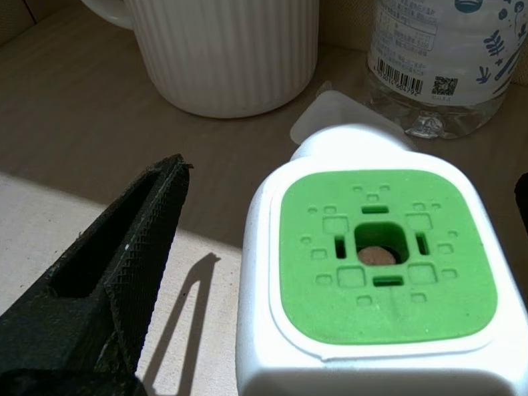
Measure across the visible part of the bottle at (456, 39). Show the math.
Actual size ~ 6.6 cm
Edges: (373, 28), (520, 48)
Size in pixels = sqrt((520 - 373)**2 + (48 - 28)**2) = 148 px
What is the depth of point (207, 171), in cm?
21.9
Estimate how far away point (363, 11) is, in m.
0.26
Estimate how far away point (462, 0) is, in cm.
16.8
